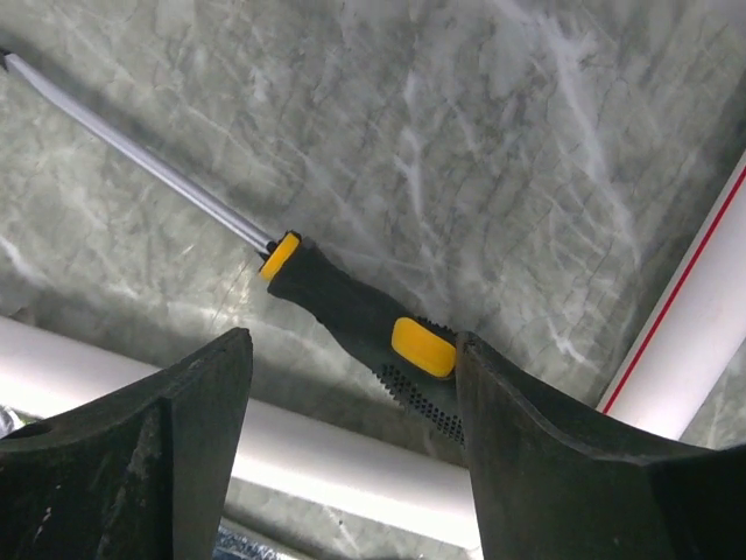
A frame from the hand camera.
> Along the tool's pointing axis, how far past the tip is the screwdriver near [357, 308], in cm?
1 centimeter
